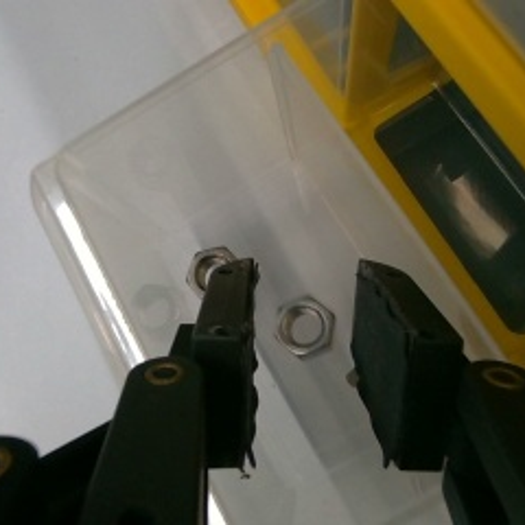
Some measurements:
The width across the nut works out to 23 mm.
